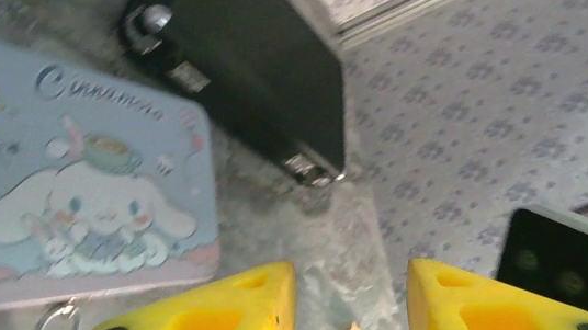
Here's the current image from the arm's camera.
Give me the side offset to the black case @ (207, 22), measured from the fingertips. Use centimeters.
left: 12.8

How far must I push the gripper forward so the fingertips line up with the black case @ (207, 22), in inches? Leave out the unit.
12.7

